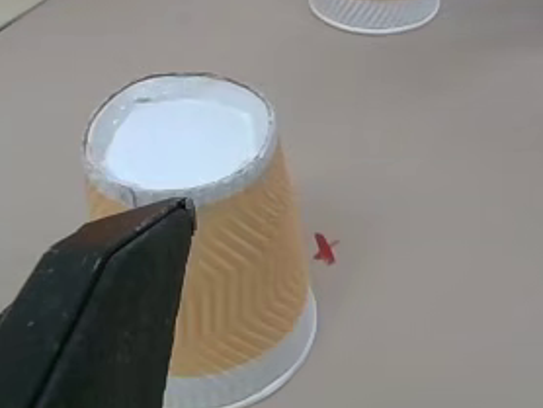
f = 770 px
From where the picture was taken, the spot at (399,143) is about three hundred twenty-six millimetres away.
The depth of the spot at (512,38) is three hundred eighty-one millimetres.
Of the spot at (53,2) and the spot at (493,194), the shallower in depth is the spot at (493,194).
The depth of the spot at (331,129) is three hundred thirty-five millimetres.
